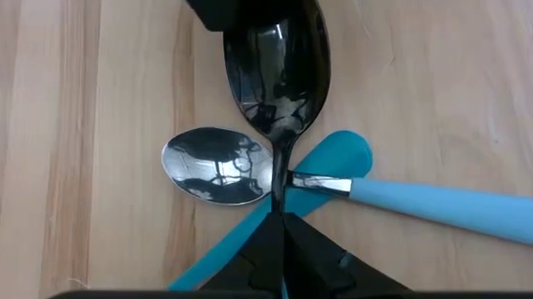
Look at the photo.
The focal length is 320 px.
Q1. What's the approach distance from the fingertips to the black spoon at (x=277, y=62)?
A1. Looks like 25 mm.

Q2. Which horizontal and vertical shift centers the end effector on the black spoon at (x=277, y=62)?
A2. You'd go 0 mm to the left and 52 mm up.

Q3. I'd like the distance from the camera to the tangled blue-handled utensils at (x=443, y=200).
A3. It's 106 mm away.

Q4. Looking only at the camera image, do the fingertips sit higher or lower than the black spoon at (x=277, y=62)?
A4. The fingertips are lower in the camera image.

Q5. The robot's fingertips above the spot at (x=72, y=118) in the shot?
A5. No.

